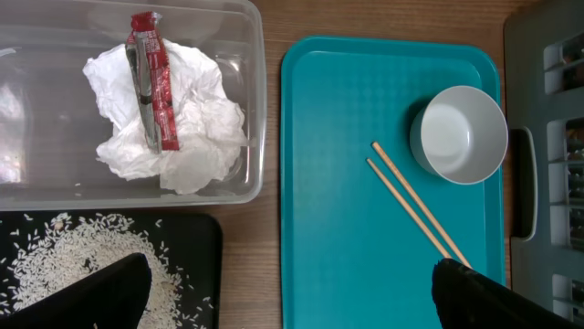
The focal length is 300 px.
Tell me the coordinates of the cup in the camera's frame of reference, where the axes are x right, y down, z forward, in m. (0.230, -0.039, 0.407)
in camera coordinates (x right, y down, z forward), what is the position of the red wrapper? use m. (-0.125, -0.112, 0.248)
